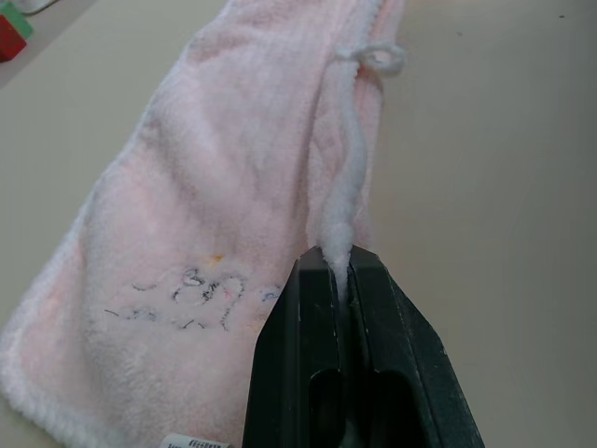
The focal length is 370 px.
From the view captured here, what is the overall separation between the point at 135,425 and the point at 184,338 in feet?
0.08

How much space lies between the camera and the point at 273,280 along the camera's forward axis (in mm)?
115

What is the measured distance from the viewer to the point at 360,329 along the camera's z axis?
0.06 m

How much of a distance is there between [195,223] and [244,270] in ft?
0.12

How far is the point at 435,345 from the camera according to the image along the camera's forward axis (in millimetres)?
63

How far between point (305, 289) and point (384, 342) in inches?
0.70

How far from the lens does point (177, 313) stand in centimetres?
12.1

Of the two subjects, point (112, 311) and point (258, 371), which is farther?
point (112, 311)

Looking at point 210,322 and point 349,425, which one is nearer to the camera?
point 349,425

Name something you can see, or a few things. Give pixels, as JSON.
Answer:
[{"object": "white loop tag", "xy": [378, 58]}]

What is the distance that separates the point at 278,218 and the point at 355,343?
0.07m

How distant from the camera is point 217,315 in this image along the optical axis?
115 millimetres

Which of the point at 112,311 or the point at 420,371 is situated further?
the point at 112,311

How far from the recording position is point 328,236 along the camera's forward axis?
0.08 meters

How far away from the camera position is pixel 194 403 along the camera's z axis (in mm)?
94

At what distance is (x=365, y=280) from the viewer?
2.83 inches

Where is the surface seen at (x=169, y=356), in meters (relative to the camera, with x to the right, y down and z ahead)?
(-0.038, 0.037, 0.108)

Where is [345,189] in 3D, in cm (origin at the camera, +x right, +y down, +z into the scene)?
(1.2, -1.0, 9.6)
